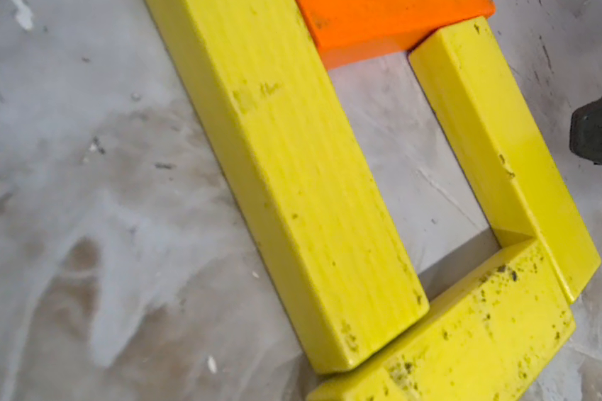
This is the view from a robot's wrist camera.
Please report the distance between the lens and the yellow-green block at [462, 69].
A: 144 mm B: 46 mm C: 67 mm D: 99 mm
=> A
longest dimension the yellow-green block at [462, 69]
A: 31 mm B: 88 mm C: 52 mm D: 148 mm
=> B
